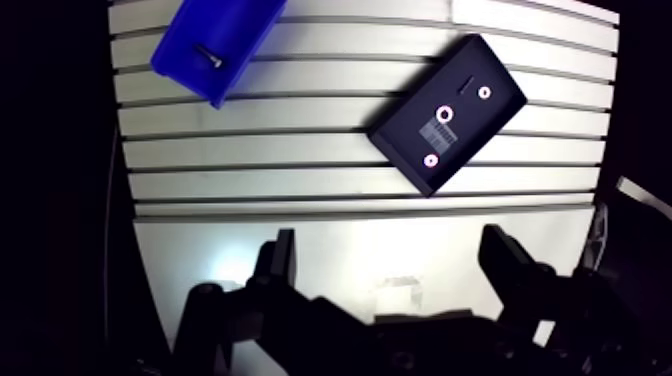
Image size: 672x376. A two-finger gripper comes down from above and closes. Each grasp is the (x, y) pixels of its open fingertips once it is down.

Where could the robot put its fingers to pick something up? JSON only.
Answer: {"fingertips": [[432, 53], [444, 77]]}

